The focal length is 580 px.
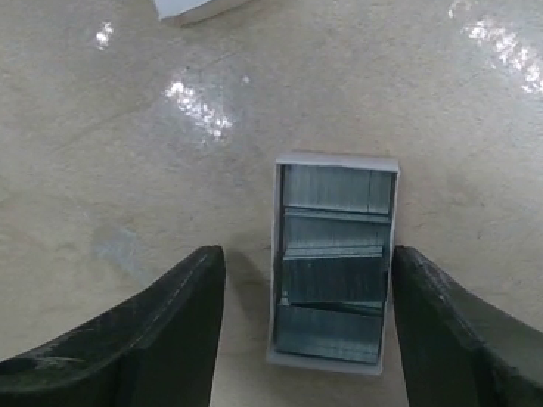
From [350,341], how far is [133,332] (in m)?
0.074

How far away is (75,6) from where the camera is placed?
155mm

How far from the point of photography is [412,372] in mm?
121

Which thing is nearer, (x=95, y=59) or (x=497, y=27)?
(x=497, y=27)

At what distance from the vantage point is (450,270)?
0.150m

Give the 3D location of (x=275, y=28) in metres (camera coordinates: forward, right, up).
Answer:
(0.146, 0.001, 0.044)

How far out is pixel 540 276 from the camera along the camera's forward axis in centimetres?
14.6

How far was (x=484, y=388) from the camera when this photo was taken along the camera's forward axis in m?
0.070

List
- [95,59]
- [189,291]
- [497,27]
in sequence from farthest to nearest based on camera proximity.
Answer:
[95,59] → [497,27] → [189,291]

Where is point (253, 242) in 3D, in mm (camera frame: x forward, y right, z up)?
(159, -5, -11)

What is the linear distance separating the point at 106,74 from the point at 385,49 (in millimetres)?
74

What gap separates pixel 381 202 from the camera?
14.5cm

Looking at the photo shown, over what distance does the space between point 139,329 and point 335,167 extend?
0.233ft

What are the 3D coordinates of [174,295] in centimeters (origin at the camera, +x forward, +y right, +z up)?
(10.8, -1.8, -1.7)

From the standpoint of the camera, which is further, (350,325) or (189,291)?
(350,325)

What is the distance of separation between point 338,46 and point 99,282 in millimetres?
94

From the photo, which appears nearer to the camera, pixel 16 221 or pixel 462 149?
pixel 462 149

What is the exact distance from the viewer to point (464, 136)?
0.143 meters

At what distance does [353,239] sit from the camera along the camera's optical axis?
144 mm

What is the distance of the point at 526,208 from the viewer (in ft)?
0.469

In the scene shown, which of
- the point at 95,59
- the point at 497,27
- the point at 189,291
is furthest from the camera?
the point at 95,59

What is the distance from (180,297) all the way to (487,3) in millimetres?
98

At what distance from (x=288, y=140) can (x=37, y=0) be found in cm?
7.7
